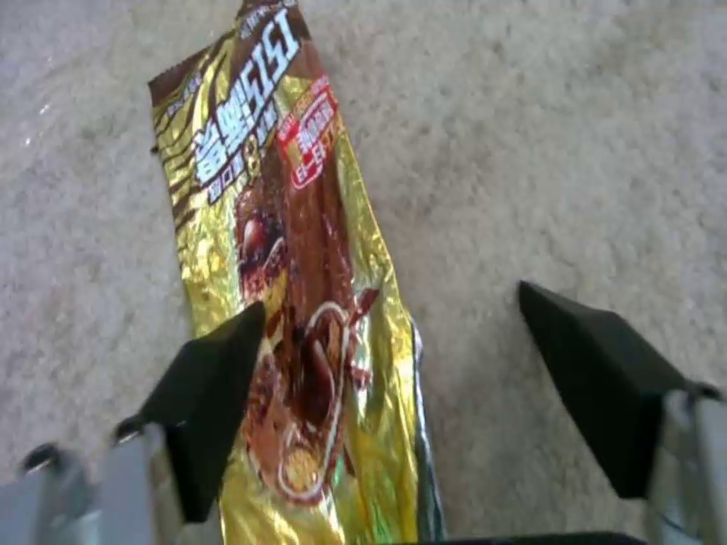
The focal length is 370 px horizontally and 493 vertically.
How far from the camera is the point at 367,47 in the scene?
0.160 m

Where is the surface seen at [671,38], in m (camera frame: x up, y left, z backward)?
(0.064, -0.114, -0.139)

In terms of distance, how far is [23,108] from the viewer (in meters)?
0.176

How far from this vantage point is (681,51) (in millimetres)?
137

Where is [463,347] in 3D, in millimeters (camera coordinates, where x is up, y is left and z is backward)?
(-19, -32, -121)

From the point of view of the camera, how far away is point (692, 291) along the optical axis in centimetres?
11.6

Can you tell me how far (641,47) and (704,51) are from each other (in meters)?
0.020

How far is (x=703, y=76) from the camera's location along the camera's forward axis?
0.440 feet

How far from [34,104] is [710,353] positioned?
0.919 ft

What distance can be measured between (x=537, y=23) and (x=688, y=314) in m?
0.096

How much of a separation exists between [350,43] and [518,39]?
2.71 inches

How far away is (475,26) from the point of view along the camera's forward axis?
0.502ft

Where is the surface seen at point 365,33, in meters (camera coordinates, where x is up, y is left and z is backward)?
(0.076, -0.001, -0.162)

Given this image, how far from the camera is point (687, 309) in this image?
0.378ft

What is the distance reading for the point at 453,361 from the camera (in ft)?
0.394

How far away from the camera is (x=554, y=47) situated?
145 mm
